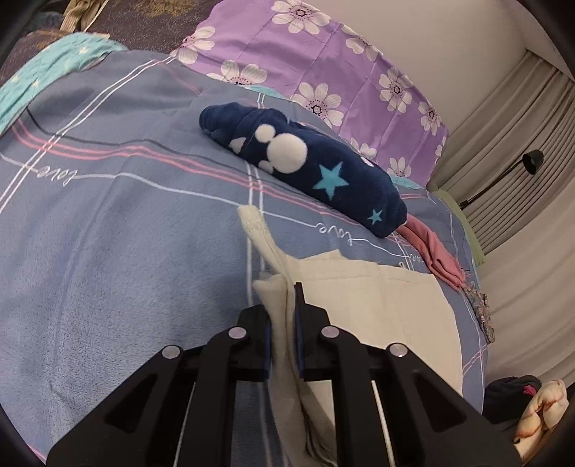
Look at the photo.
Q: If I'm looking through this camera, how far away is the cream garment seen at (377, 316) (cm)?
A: 22.7
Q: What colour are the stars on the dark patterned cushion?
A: The stars are light blue.
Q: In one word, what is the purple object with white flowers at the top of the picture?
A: Pillow
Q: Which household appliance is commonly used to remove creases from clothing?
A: An iron
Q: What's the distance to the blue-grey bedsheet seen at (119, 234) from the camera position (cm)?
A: 14.4
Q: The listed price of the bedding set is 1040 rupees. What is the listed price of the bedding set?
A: 1040 rupees
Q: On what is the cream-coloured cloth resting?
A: The cream-coloured cloth is resting on the bed.
